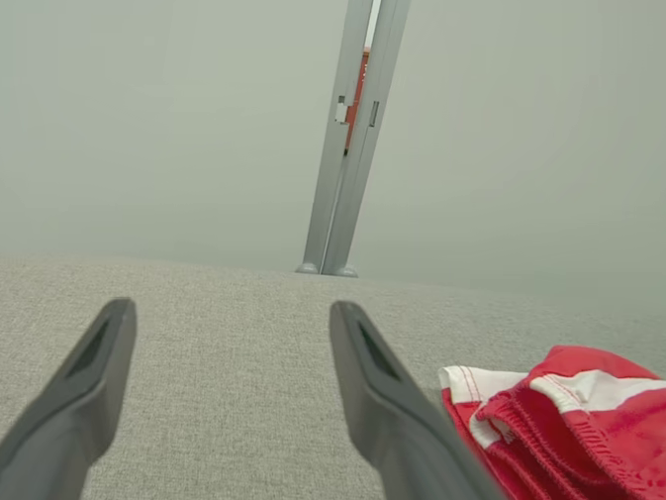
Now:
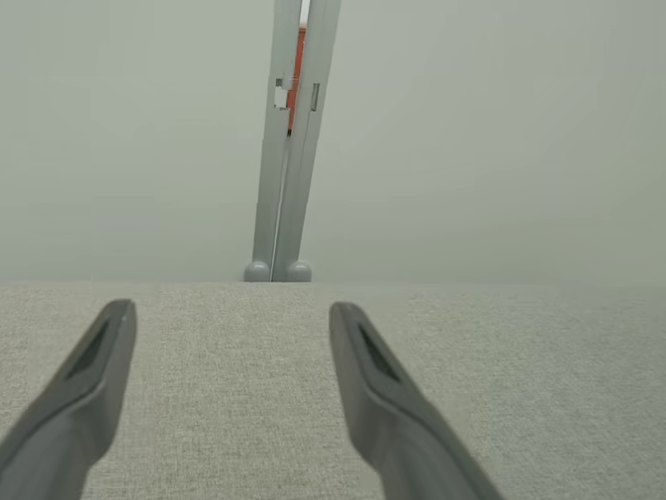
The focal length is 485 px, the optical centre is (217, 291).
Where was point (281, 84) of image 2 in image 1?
[343, 101]
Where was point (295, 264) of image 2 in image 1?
[343, 269]
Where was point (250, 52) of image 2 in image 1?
[317, 70]
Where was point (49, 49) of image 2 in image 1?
[138, 58]
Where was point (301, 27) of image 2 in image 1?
[365, 51]
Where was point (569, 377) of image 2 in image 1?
hidden
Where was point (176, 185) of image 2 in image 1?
[238, 187]
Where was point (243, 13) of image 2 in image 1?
[313, 34]
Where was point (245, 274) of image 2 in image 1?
[295, 275]
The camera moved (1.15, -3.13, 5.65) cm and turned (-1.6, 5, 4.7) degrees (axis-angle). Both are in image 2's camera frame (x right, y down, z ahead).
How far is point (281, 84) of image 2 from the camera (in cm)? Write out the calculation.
In image 1: (343, 101)
Lens distortion: small
Without the rotation = (343, 101) rotated by (1.6, -5, -4.7) degrees = (284, 81)
Shift in x = 284 - 281 = 3 px, too small to triangulate
Depth by eye ≈ 62.3 cm
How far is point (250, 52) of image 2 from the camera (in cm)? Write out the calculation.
In image 1: (317, 70)
Lens distortion: small
Without the rotation = (317, 70) rotated by (1.6, -5, -4.7) degrees = (256, 51)
Shift in x = 256 - 250 = 6 px, too small to triangulate
Depth by eye ≈ 60.1 cm
